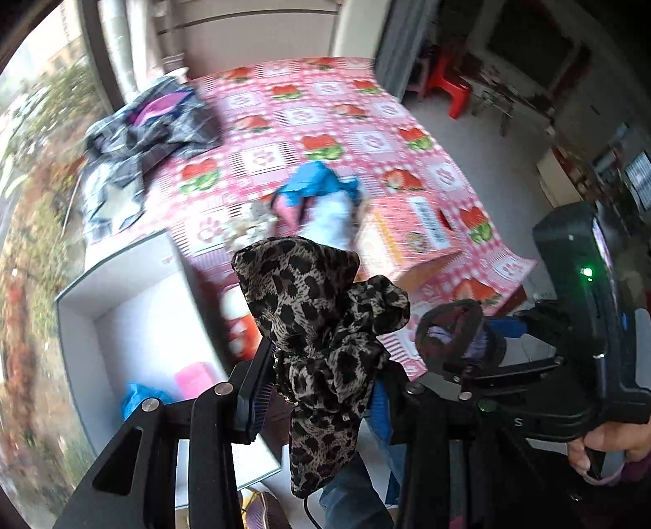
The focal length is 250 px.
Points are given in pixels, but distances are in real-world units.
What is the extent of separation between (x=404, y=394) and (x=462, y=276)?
386 mm

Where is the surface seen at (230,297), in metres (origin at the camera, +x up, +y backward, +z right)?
(-0.035, -0.262, -0.104)

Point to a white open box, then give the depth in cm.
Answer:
(131, 309), 28.6 cm

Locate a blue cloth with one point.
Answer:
[320,182]

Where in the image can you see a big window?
(33,169)

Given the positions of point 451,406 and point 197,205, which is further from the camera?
point 197,205

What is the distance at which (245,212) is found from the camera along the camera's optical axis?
311 millimetres

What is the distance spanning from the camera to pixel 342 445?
88 mm

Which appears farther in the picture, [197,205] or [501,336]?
[197,205]

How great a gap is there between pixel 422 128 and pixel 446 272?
40.2 centimetres

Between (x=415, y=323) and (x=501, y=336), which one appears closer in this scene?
(x=501, y=336)

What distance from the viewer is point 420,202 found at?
0.243m

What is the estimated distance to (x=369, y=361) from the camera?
0.270 feet

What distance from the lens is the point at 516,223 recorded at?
1324 millimetres

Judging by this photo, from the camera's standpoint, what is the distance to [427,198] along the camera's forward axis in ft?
0.814

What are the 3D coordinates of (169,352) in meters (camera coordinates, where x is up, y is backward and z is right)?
(-0.115, -0.274, -0.207)

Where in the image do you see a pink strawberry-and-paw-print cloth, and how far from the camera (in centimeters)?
(365, 132), 51.5 centimeters

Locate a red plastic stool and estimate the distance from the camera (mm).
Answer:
(456,91), 1525 mm

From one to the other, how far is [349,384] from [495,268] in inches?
17.92

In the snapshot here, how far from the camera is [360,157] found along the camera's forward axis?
1.556ft

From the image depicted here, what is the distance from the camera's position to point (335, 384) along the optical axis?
7.7 cm

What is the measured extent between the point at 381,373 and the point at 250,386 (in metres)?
0.047
